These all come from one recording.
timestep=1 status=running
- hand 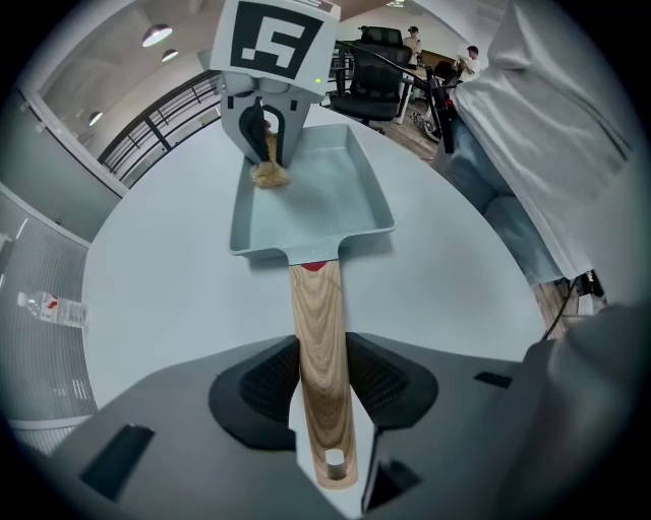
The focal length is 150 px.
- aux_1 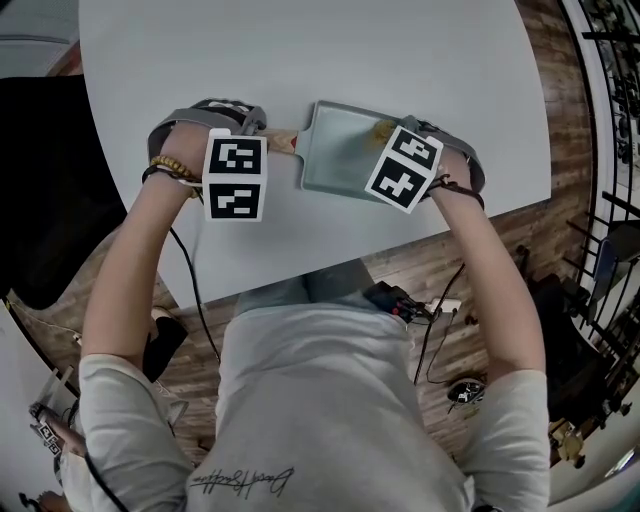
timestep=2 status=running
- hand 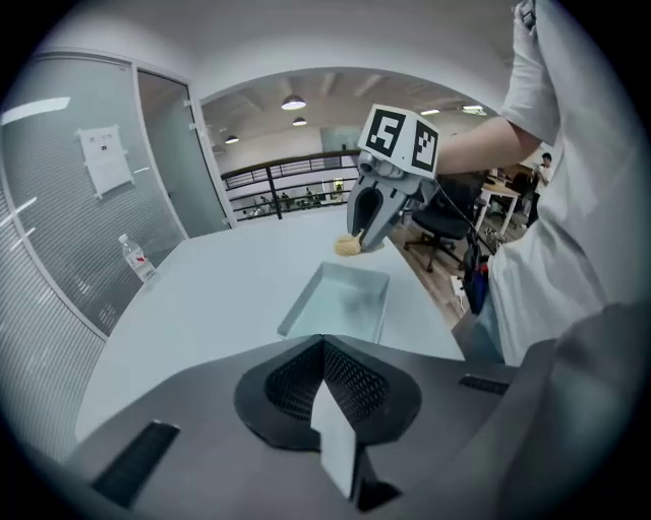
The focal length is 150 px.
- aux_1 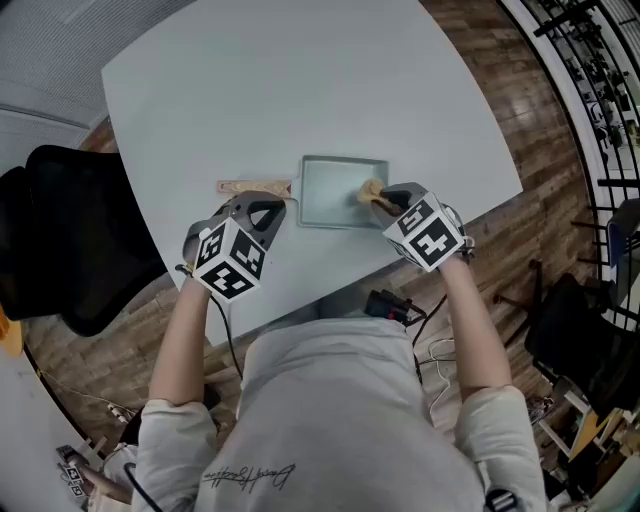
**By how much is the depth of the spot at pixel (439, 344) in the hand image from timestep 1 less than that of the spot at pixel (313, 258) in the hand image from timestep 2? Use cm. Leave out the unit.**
30.3

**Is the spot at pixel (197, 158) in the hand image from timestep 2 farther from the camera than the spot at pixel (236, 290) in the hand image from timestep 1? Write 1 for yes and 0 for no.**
1

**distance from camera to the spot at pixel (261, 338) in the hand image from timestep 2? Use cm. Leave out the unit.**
25.6

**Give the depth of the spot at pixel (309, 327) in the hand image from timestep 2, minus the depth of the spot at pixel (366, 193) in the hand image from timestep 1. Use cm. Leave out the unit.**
9.2

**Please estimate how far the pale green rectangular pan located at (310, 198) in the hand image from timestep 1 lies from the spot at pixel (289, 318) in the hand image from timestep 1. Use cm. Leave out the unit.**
13.8

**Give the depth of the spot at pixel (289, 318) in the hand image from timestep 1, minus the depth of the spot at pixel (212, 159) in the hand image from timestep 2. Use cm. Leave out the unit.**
-132.1

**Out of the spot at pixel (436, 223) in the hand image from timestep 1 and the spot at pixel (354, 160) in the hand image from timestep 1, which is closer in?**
spot at pixel (436, 223) in the hand image from timestep 1

